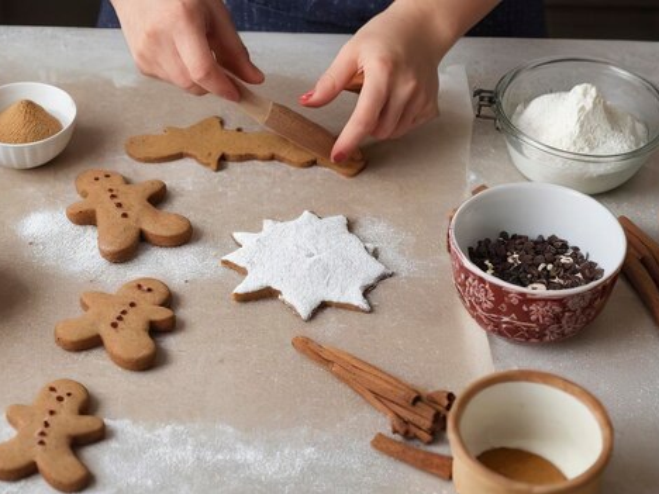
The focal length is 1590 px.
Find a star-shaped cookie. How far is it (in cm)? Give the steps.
Location: (306, 265)
Edge pixels: (223, 258), (390, 272)
Size in pixels = √((390 - 223)² + (272 - 258)²) = 168 px
Actual size ≈ 12.2 cm
Distance from the camera = focal length · actual size / size in pixels = 1590 · 12.2 / 168 = 115.5 cm
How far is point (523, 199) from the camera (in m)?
1.140
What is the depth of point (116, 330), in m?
1.099
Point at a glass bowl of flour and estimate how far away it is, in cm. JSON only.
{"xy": [579, 121], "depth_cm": 119.0}
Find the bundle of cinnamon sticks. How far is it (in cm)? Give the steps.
Location: (390, 404)
Edge pixels: (296, 337), (451, 458)
Size in pixels = √((451 - 296)² + (458 - 337)²) = 197 px
Actual size ≈ 13.0 cm
Distance from the camera = focal length · actual size / size in pixels = 1590 · 13.0 / 197 = 104.9 cm
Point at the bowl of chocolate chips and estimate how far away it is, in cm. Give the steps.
Location: (534, 259)
Edge pixels: (449, 254), (620, 266)
Size in pixels = √((620 - 449)² + (266 - 254)²) = 171 px
Actual size ≈ 11.9 cm
Distance from the camera = focal length · actual size / size in pixels = 1590 · 11.9 / 171 = 110.6 cm
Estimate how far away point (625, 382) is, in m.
1.083
